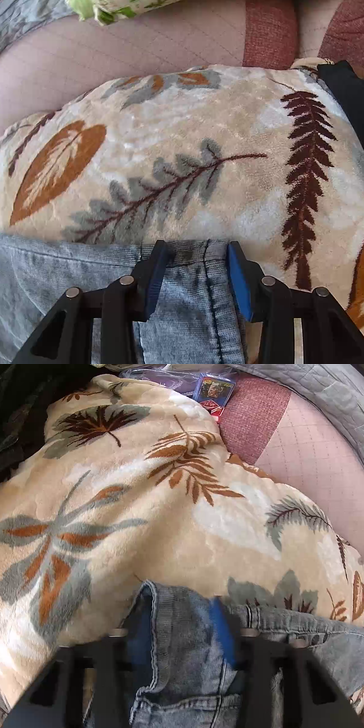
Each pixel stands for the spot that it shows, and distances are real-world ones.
Pixel (72, 193) lies at a distance from pixel (162, 278) of about 128 millimetres.
In this image, the depth of pixel (216, 87) is roughly 203 millimetres.
As for pixel (98, 135) and pixel (162, 278), the farther away is pixel (98, 135).
In this image, the depth of pixel (72, 193) is roughly 163 millimetres.
Depth-wise, of pixel (74, 230) and pixel (331, 254), the nearer is pixel (331, 254).
Pixel (326, 115) appears at a camera distance of 159 millimetres.
The vector from pixel (326, 115) to pixel (74, 230) has a length of 294 millimetres.
